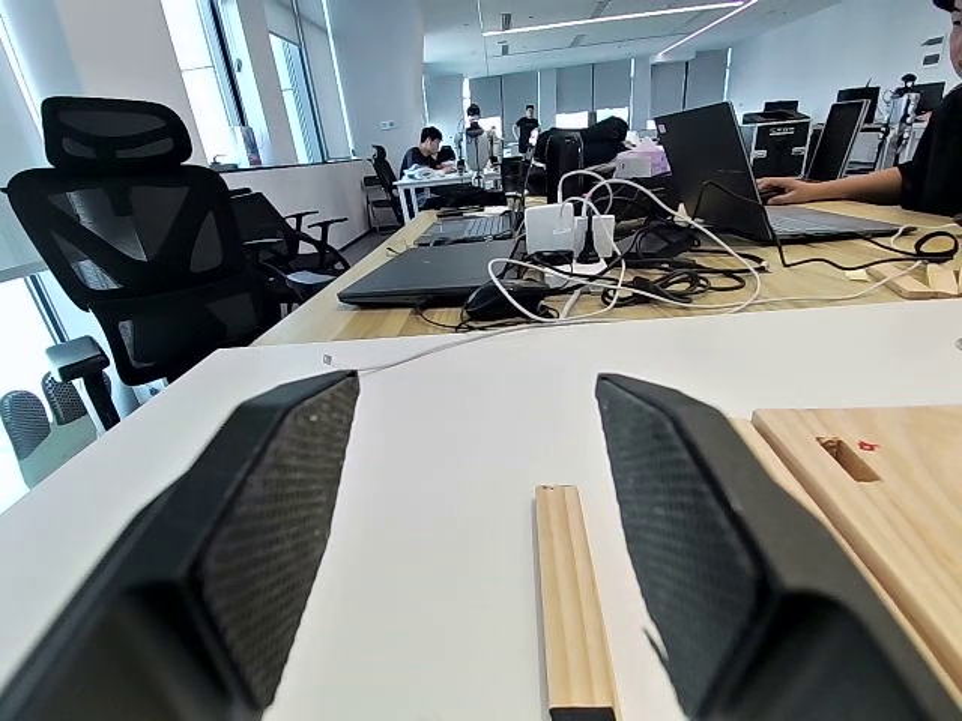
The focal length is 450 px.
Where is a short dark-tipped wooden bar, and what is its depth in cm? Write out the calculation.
Location: (573, 601)
Edge pixels: (540, 606), (598, 601)
Size in the image = √((598 - 540)² + (606 - 601)²) = 58 px
True size ≈ 2.4 cm
Distance from the camera = focal length · true size / size in the image = 450 · 2.4 / 58 = 18.6 cm
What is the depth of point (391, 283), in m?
0.683
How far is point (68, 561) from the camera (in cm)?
24.8
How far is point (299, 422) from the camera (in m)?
0.074
